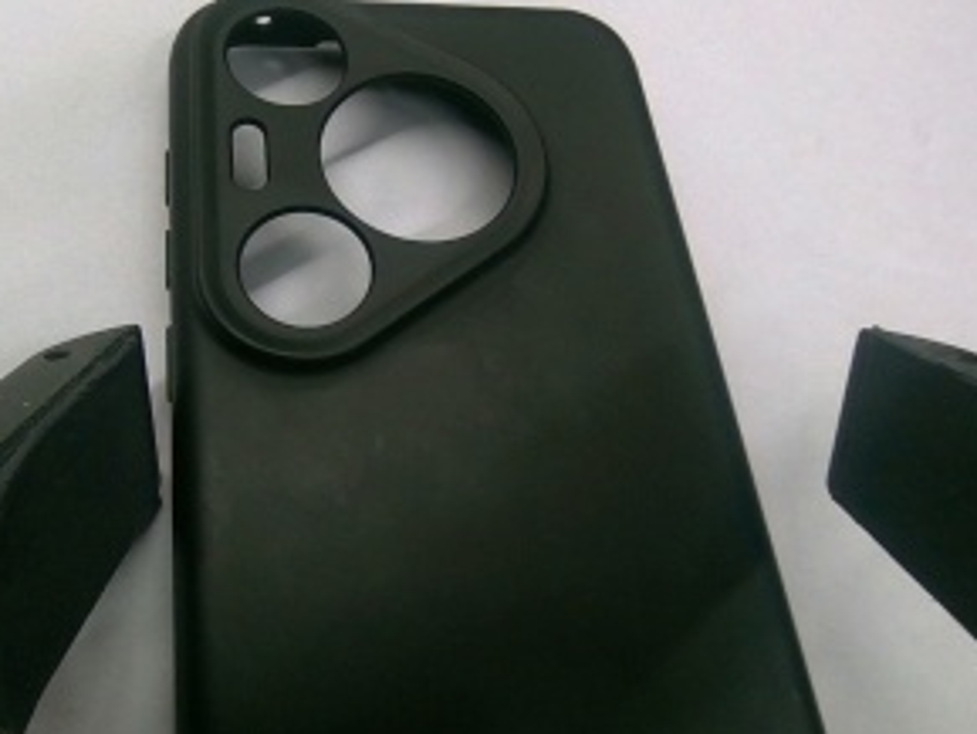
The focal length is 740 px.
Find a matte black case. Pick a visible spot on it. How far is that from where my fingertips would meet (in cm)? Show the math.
Where the fingertips would meet: pixel (481, 361), depth: about 11.2 cm
Matte black case: pixel (478, 576), depth: about 9.1 cm
Forward = object depth - fingertip depth = 9.1 - 11.2 = -2.1 cm
Right of the fingertips: about -0.2 cm
Down from the fingertips: about 2.6 cm
Total distance = sqrt(forward^2 + right^2 + down^2) = sqrt((-2.1)^2 + (-0.2)^2 + 2.6^2) = 3.3 cm
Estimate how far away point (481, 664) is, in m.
0.09
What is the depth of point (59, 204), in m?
0.11
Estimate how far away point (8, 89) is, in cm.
11.6
